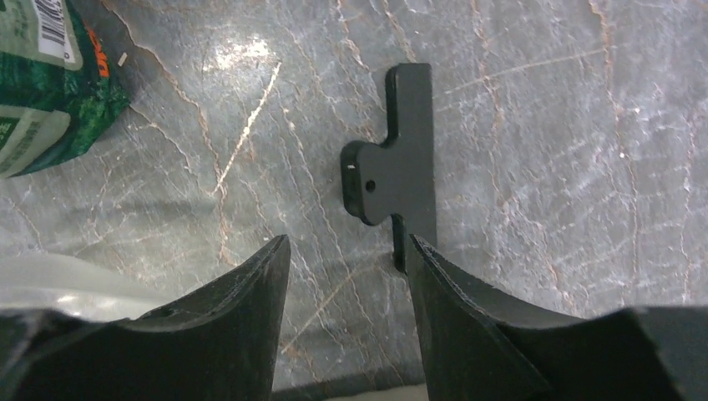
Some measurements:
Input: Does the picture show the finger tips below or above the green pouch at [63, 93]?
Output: below
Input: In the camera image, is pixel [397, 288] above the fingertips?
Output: no
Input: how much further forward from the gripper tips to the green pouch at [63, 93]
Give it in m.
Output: 0.02
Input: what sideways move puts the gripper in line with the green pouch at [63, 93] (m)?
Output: 0.09 left
